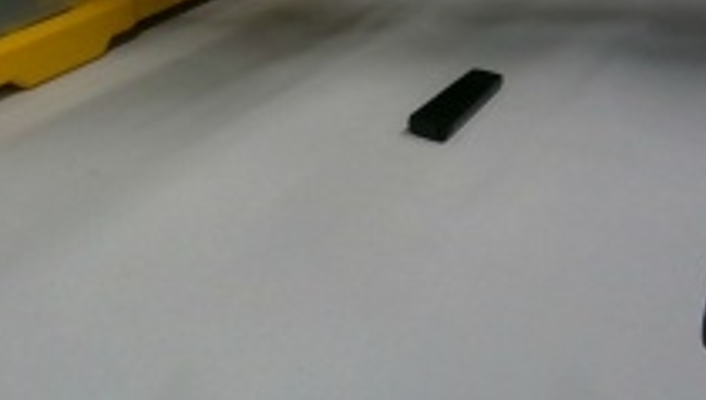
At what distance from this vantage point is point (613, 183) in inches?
11.17

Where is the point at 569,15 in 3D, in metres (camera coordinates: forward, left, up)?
(0.427, -0.122, 0.106)

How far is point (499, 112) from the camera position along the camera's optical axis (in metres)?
0.329

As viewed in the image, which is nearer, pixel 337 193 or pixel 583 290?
pixel 583 290

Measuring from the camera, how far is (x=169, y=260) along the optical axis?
23.9 centimetres

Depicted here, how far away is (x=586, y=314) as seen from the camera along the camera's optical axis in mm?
224

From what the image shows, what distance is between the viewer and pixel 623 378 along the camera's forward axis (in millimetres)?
204

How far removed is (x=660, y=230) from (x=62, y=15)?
29.4 centimetres

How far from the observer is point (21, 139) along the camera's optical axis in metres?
0.307

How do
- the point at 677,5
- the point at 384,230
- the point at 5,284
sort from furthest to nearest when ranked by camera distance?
the point at 677,5 → the point at 384,230 → the point at 5,284

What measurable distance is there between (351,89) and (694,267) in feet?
0.551

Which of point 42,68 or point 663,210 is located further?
point 42,68

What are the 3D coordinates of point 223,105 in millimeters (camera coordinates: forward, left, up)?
(334, 61, 44)

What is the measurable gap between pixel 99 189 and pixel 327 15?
0.205 metres

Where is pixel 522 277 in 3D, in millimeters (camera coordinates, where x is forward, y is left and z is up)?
(237, -53, -24)

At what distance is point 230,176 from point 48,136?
92 millimetres

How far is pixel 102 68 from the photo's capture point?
36.7 centimetres

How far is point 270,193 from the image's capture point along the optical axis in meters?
0.274

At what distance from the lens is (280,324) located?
21.6 centimetres

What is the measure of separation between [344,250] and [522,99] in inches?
5.41

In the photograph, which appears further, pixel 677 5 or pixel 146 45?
pixel 677 5

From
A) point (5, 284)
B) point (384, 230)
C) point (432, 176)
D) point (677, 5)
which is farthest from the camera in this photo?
point (677, 5)

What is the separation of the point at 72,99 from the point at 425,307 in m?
0.209
